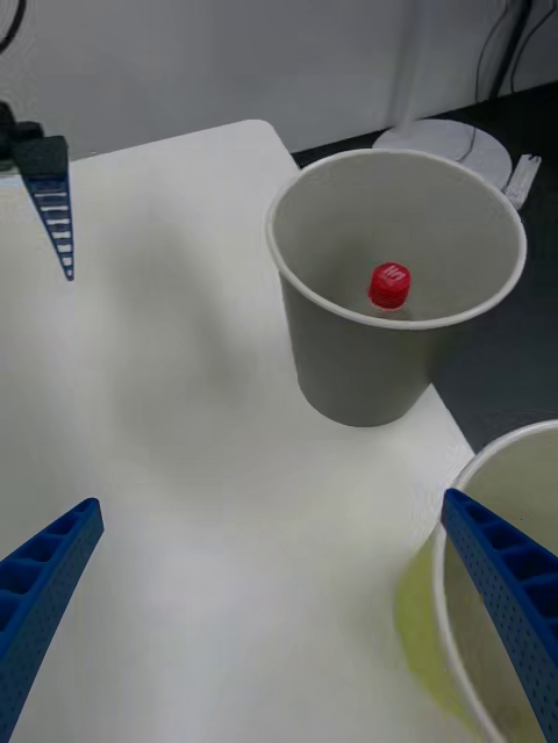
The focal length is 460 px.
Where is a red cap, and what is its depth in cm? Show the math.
Location: (388, 285)
Opposite edges: (384, 308), (396, 262)
Size in pixels = sqrt((396 - 384)^2 + (308 - 262)^2) = 48 px
Actual size ≈ 3.6 cm
Depth = focal length * actual size / size in pixels = 460 * 3.6 / 48 = 34.5 cm
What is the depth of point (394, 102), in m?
1.970
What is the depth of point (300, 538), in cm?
47.2
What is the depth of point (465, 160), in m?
1.904
